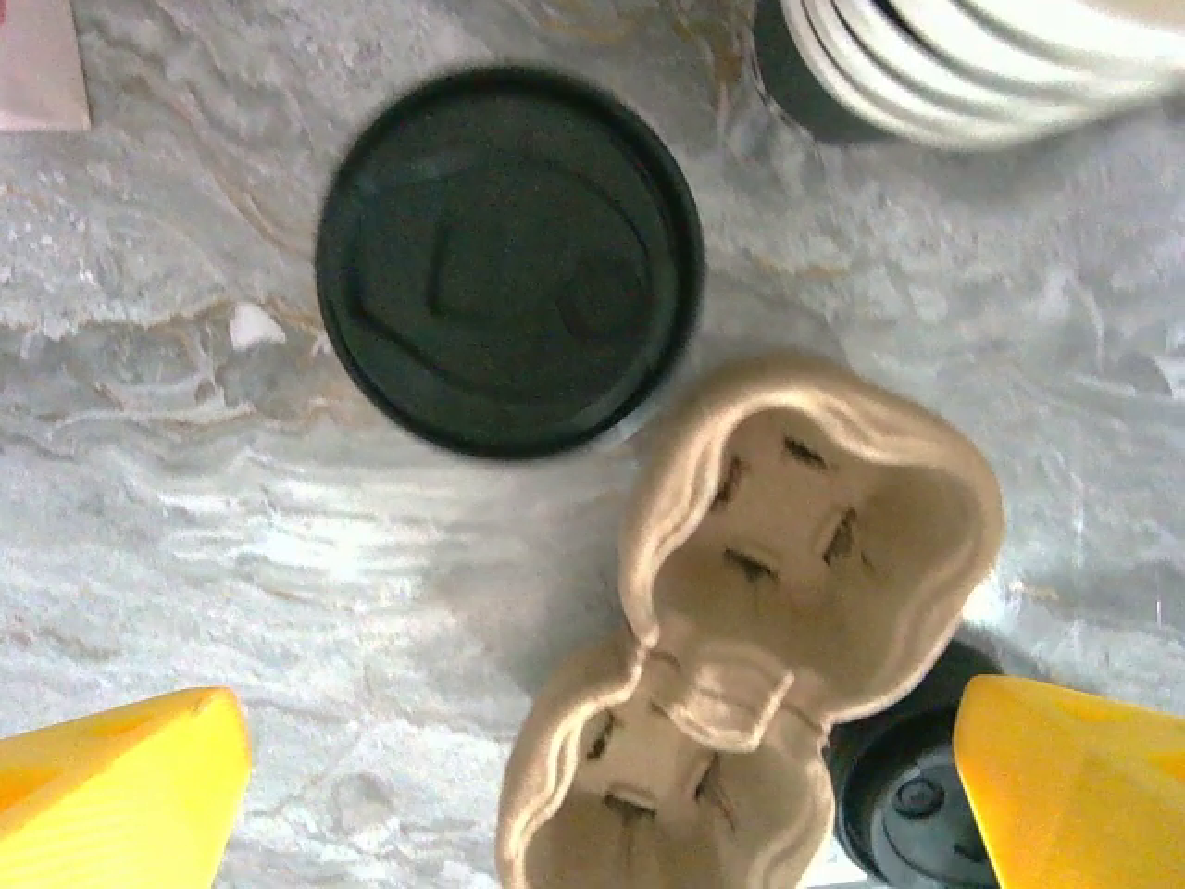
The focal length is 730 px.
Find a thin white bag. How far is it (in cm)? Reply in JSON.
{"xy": [43, 91], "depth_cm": 25.7}
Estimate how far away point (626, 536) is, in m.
0.23
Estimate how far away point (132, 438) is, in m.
0.29
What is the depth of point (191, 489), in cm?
29.6
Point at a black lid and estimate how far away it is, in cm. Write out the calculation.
Pixel: (511, 249)
Edges: (422, 436), (596, 89)
Apparent size = √((596 - 422)² + (436 - 89)²) = 388 px
True size ≈ 8.3 cm
Depth = focal length · true size / apparent size = 730 · 8.3 / 388 = 15.6 cm
